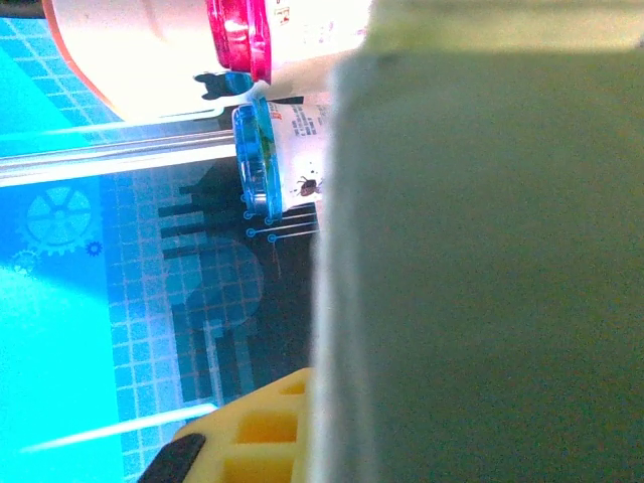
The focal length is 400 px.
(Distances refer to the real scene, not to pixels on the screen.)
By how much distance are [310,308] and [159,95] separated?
54.5 cm

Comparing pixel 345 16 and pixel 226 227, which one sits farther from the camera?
pixel 226 227

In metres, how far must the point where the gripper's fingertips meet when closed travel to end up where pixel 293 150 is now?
0.198

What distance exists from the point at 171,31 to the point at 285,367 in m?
0.619

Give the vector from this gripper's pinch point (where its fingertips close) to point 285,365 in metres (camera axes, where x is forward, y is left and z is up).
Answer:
(0.639, 0.072, -0.189)

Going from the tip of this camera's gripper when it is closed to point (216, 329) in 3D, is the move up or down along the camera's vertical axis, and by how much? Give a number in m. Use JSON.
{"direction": "down", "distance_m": 0.122}

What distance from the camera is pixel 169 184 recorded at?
0.788 m

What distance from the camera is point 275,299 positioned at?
0.760 metres

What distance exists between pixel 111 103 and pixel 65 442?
0.647 metres

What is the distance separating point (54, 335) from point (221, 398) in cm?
32.0

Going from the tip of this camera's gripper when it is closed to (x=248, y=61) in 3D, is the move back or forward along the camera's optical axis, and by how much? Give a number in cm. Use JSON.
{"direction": "forward", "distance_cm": 9.2}

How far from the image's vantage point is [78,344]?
699 millimetres

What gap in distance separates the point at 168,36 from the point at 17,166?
0.713 metres

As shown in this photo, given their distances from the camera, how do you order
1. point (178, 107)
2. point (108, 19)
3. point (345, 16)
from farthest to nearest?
point (178, 107) > point (108, 19) > point (345, 16)

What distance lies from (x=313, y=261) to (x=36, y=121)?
0.540m

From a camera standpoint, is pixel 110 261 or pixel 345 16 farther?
pixel 110 261

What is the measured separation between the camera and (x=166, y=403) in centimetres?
69.2

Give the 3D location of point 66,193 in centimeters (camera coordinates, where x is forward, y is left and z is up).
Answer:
(76.2, 50.1, 10.1)

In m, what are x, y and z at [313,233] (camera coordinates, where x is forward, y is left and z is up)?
(0.803, 0.020, 0.024)

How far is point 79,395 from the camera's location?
2.228 ft

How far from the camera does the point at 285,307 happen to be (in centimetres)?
75.9

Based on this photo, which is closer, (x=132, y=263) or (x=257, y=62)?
(x=257, y=62)

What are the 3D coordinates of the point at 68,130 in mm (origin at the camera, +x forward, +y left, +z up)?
(698, 456, 207)

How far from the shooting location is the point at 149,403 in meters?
0.689

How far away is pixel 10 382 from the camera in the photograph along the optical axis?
0.671 meters

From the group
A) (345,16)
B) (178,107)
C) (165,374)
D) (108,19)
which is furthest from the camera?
(165,374)

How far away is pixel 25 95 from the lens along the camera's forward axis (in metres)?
0.598
